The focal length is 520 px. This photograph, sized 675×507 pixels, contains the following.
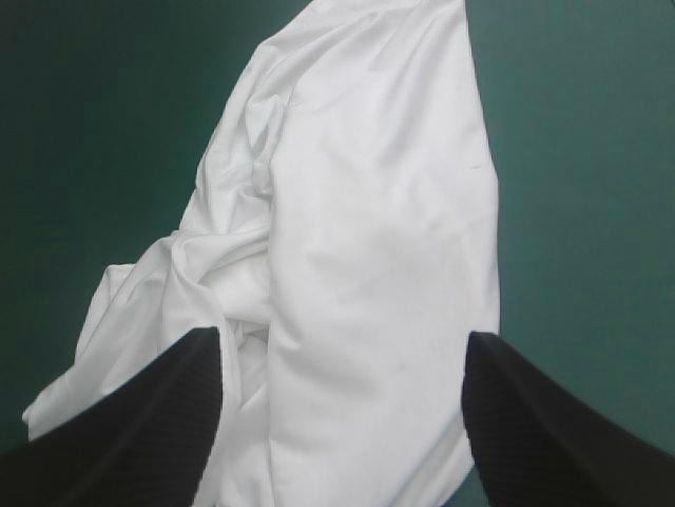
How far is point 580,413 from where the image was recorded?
8.5 cm

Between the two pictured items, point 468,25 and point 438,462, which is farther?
point 468,25

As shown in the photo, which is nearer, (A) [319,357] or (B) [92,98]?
(A) [319,357]

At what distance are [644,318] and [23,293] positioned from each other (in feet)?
1.343

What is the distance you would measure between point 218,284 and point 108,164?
189mm

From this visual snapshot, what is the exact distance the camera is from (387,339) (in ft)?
1.010

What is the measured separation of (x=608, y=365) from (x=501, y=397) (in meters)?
0.254

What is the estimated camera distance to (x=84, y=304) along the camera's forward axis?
35.8 centimetres

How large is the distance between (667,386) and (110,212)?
1.278ft

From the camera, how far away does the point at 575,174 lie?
388mm

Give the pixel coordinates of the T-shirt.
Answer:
[369,211]

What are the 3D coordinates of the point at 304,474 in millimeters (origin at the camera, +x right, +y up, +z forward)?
(-16, -125, 268)

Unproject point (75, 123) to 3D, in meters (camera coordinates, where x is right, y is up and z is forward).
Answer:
(-0.228, 0.093, 0.460)

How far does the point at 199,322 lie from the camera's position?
28.8cm

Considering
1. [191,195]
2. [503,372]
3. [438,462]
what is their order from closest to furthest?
[503,372] < [438,462] < [191,195]

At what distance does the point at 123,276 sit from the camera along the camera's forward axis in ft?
1.186

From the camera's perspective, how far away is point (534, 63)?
1.477 ft

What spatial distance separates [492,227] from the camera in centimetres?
35.2
